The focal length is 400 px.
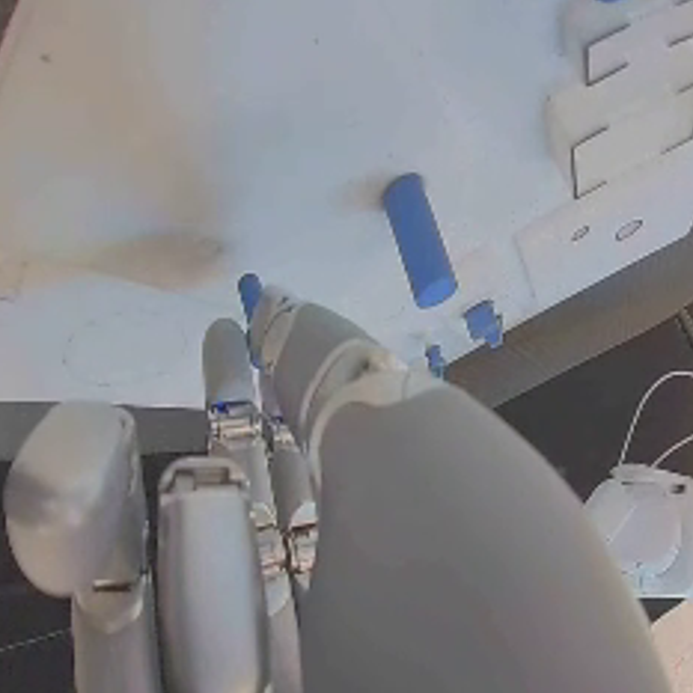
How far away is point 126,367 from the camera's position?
204mm

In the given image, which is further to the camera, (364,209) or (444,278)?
(364,209)

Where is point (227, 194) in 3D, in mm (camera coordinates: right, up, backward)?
(-40, 42, -133)

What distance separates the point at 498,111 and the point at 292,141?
77mm

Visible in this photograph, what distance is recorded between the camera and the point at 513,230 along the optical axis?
216mm

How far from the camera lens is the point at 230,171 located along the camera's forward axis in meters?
0.13

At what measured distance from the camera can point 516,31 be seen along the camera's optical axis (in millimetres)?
113

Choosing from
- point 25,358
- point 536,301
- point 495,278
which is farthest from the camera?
point 536,301

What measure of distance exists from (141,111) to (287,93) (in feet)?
0.13

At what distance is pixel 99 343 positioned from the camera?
17.7 centimetres

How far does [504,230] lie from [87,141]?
0.637 feet

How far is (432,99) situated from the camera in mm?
130

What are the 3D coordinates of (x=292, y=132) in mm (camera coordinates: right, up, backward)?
(-17, 54, -123)

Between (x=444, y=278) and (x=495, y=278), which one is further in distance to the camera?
(x=495, y=278)

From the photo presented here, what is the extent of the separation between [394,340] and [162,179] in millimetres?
207

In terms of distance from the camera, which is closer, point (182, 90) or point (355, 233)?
point (182, 90)

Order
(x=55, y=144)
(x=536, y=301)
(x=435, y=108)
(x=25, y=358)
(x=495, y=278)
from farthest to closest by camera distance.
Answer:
1. (x=536, y=301)
2. (x=495, y=278)
3. (x=25, y=358)
4. (x=435, y=108)
5. (x=55, y=144)

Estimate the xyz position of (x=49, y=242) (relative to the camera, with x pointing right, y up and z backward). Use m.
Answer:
(-0.097, 0.032, -0.114)

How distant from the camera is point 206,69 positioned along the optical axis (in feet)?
0.32

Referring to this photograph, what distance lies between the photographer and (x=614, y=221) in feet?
0.76

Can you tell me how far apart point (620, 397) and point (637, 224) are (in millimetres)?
595

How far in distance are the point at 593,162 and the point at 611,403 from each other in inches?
28.60

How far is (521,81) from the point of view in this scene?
131mm
